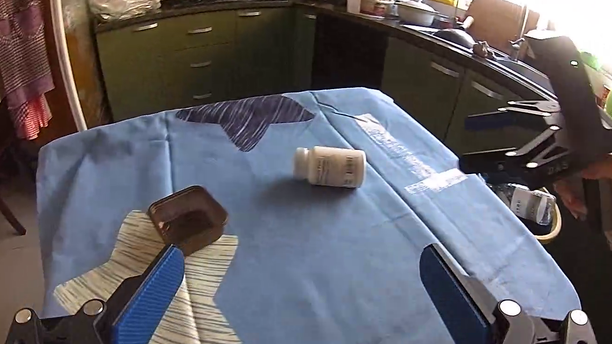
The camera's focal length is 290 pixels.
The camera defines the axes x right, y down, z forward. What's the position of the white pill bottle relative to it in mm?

(35, -2, 331)

